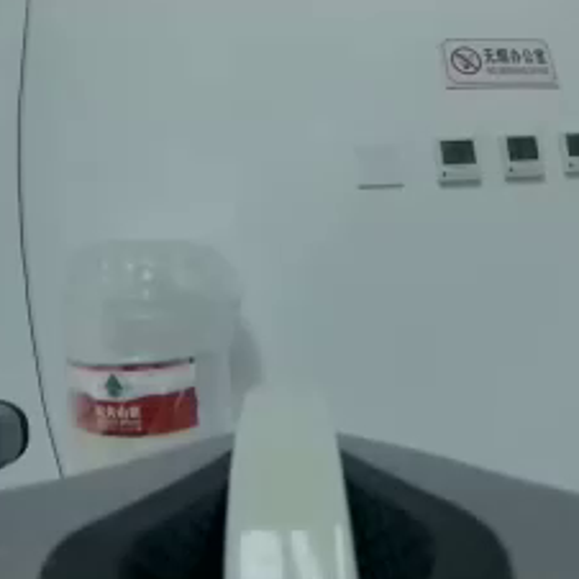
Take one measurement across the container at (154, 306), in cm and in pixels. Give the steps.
Real size ≈ 23.0 cm
Opposite edges: (66, 355), (228, 357)
Apparent size = √((228 − 66)² + (357 − 355)²) = 162 px
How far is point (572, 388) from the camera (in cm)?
61.5
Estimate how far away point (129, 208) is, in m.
0.762
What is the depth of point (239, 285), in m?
0.561
